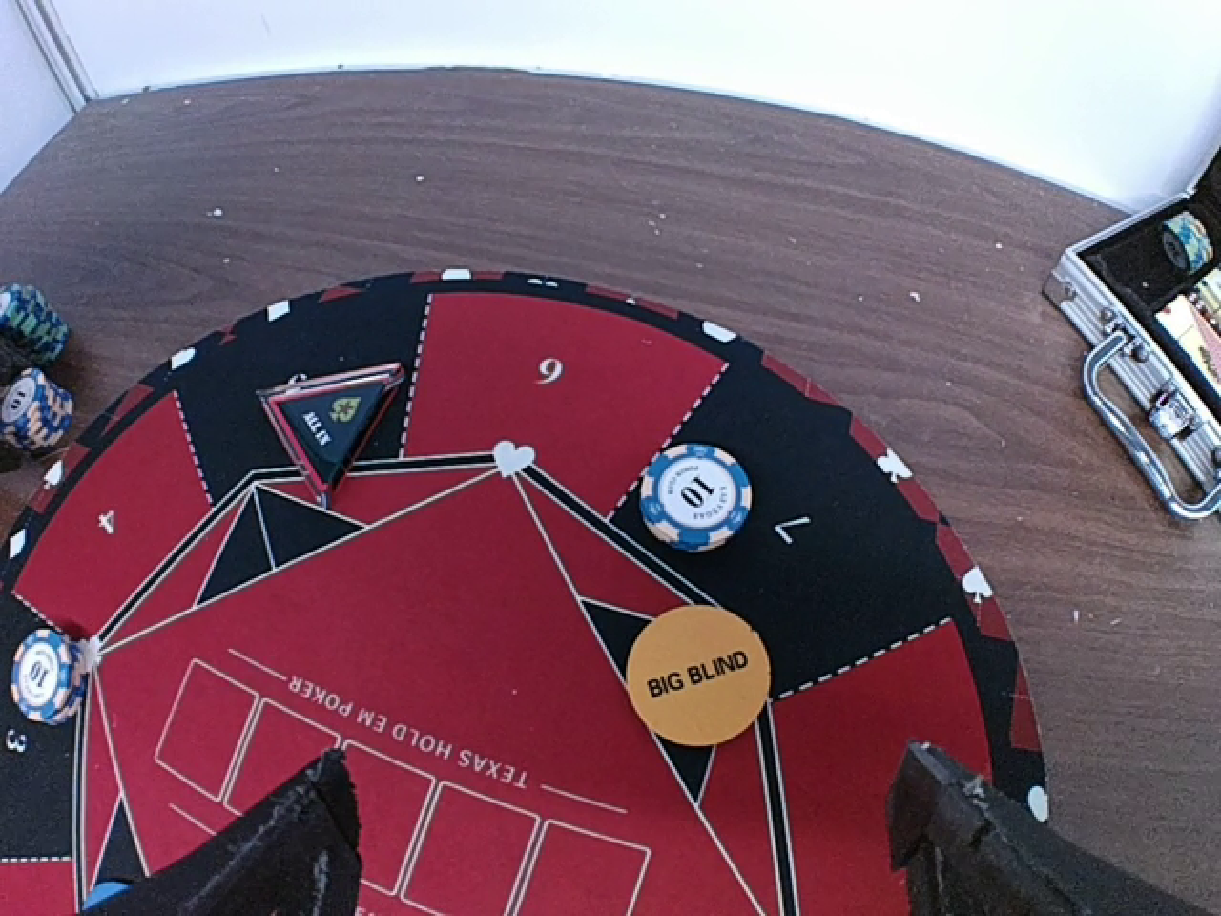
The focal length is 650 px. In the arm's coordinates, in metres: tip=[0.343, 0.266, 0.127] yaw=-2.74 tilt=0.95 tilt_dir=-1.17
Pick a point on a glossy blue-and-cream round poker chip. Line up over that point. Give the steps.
Glossy blue-and-cream round poker chip: at (697, 495)
Where the gripper would land: (631, 798)
Offset right in the image ≈ 0.025 m
Offset up in the image ≈ 0.106 m
Image right, in the arm's axes = (cos(yaw), sin(yaw)) = (cos(-2.74), sin(-2.74)) = (-0.920, -0.391)
Image up, in the arm's axes = (-sin(yaw), cos(yaw)) = (0.391, -0.920)
Move = offset right * image right + offset up * image up = 0.025 * (-0.920, -0.391) + 0.106 * (0.391, -0.920) = (0.018, -0.107) m
Target = tip + move = (0.343, 0.266) + (0.018, -0.107) = (0.361, 0.159) m
Length of the move = sqrt(0.018^2 + (-0.107)^2) = 0.109 m
Lined up to begin with (within 0.02 m)? 0.109 >= 0.02, so no
